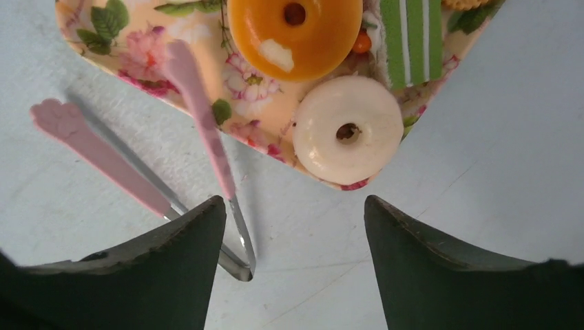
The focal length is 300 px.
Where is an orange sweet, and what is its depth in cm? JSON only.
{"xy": [295, 34], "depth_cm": 15.4}
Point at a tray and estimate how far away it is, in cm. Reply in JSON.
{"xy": [118, 34], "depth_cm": 17.2}
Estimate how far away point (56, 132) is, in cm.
18.6
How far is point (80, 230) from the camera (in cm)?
22.1
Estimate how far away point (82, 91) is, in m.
0.184
